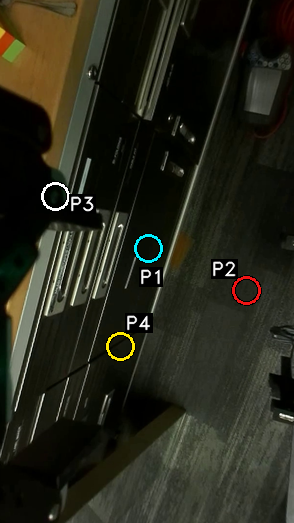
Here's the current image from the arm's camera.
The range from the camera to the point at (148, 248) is 1.033 meters.
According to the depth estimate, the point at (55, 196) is 0.114 meters from the camera.
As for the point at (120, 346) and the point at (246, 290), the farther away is the point at (246, 290).
